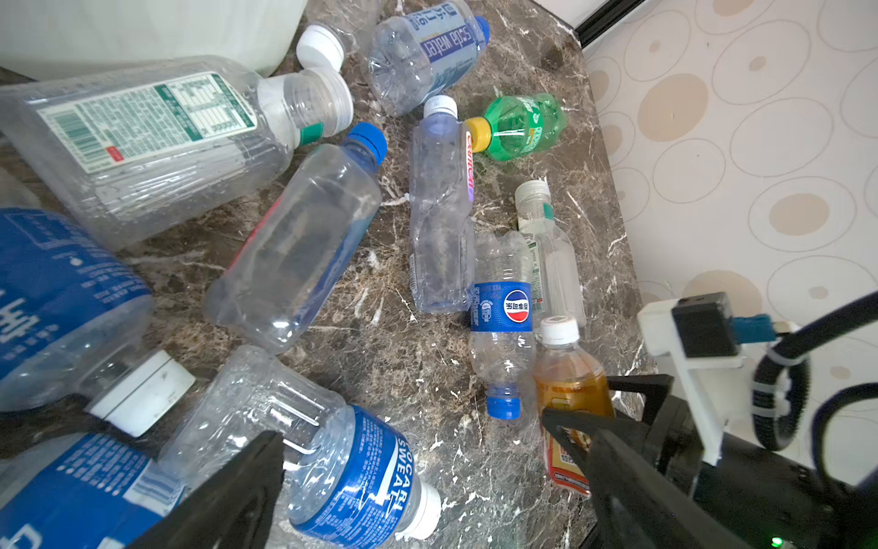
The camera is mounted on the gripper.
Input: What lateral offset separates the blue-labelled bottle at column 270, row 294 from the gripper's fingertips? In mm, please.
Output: left by 83 mm
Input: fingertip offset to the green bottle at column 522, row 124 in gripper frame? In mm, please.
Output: right by 97 mm, up by 75 mm, forward by 292 mm
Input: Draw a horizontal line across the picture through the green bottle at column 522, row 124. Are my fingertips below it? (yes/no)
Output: yes
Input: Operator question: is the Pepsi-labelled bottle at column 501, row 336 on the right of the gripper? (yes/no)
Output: yes
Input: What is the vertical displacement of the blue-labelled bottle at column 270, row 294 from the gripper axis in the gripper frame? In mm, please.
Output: up by 9 mm
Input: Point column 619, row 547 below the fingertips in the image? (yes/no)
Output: yes
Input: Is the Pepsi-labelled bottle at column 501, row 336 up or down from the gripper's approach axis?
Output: down
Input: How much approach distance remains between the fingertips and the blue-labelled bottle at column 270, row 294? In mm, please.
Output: 76 mm
